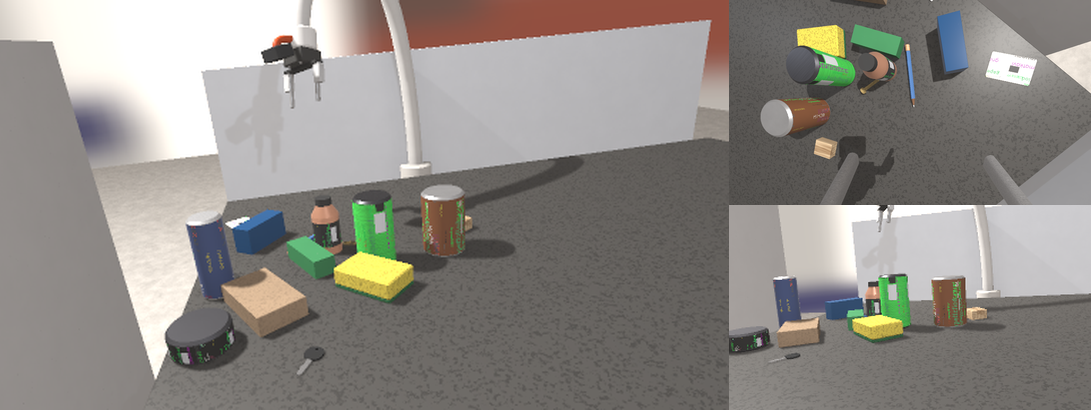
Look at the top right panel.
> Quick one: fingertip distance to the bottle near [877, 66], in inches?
8.2 inches
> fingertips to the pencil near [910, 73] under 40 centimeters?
yes
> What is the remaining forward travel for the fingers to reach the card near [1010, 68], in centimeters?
23.5 centimeters
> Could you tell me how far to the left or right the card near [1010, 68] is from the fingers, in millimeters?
right 204 millimeters
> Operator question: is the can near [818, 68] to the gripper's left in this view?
yes
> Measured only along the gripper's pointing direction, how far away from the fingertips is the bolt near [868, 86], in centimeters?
27.2 centimeters
